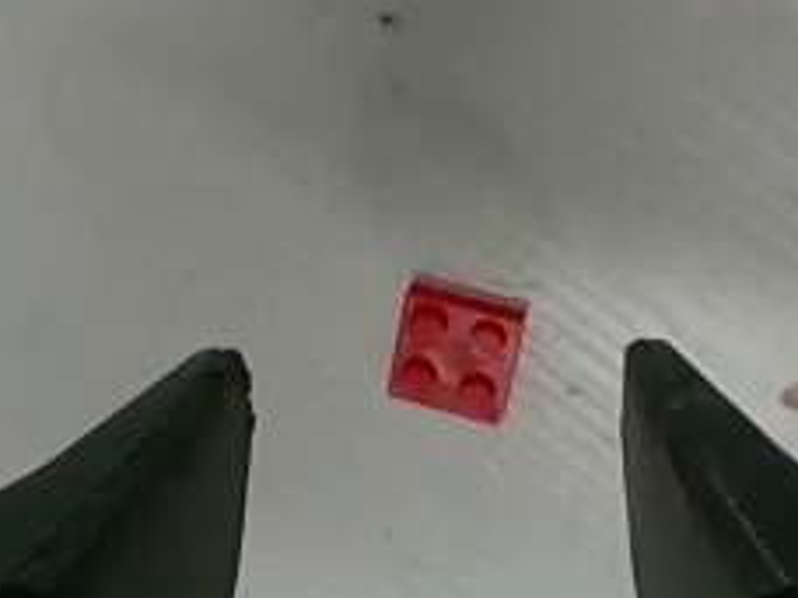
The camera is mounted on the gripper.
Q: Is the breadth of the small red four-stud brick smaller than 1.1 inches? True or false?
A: true
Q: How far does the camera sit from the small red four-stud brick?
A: 7.2 inches
